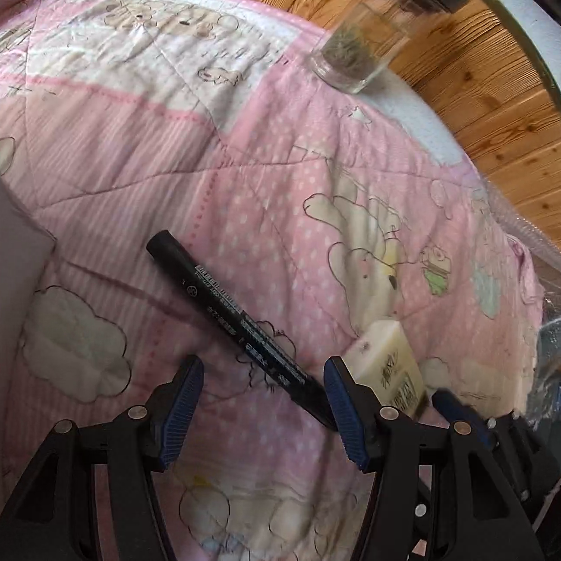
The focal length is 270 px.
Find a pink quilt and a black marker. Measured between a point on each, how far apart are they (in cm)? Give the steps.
Pink quilt: at (127, 121), depth ≈ 12.0 cm
Black marker: at (166, 250), depth ≈ 11.2 cm
Gap in the image plane ≈ 9.2 cm
Depth gap = 12.0 − 11.2 = 0.8 cm
Straight-line distance = √(gap in the image plane² + depth gap²) = √(9.2² + 0.8²) = 9.2 cm
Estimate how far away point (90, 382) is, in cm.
9.8
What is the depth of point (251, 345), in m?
0.117
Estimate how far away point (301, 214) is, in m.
0.153
